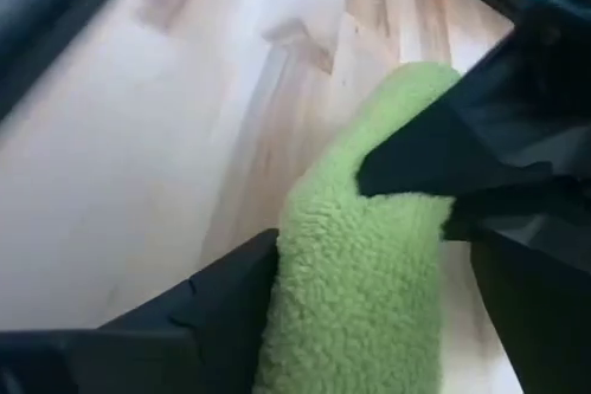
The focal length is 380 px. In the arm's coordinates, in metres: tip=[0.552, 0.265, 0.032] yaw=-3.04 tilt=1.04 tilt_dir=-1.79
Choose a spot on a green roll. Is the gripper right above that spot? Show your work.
Green roll: pixel (342, 311)
Spot straight below the gripper: (387, 246)
Gap right in the picture ≈ -0.017 m
Gap up in the picture ≈ -0.022 m
Picture right, in the arm's axes = (cos(yaw), sin(yaw)) = (cos(-3.04), sin(-3.04)) = (-0.995, -0.101)
Picture up, in the arm's axes = (-sin(yaw), cos(yaw)) = (0.101, -0.995)
Move = gap right × picture right + gap up × picture up = -0.017 × (-0.995, -0.101) + (-0.022) × (0.101, -0.995) = (0.015, 0.024) m
Goal = tip + move = (0.552, 0.265) + (0.015, 0.024) = (0.567, 0.289) m
Length of the move = √(0.015² + 0.024²) = 0.028 m
Lined up (within 0.02 m)? 0.028 ≥ 0.02, so no
